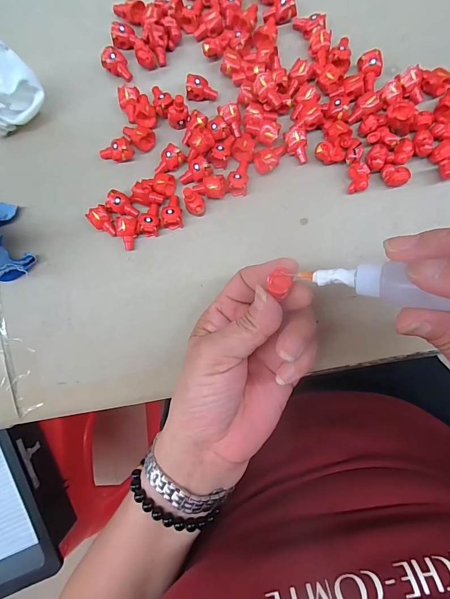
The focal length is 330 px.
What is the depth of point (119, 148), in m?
0.250
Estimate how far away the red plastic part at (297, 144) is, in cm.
24.8
